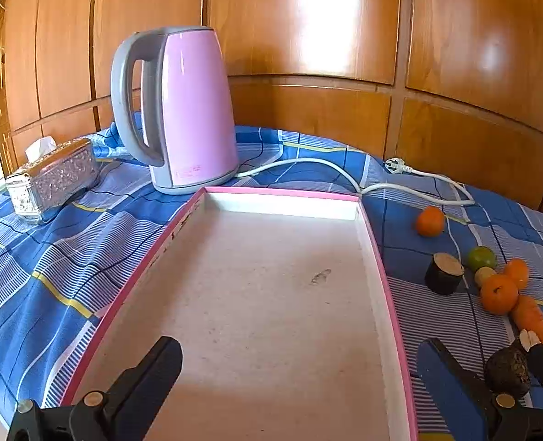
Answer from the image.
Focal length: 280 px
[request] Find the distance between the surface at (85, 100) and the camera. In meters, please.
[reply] Close to 0.649 meters.
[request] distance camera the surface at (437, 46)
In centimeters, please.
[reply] Roughly 37.1 centimeters from the viewpoint.
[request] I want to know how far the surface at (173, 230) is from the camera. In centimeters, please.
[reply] Around 26.5 centimeters.
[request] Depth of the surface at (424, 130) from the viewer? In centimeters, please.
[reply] 45.7 centimeters or so.
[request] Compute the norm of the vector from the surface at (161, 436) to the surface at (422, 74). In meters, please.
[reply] It's about 0.592 meters.
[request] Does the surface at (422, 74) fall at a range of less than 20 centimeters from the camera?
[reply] nope
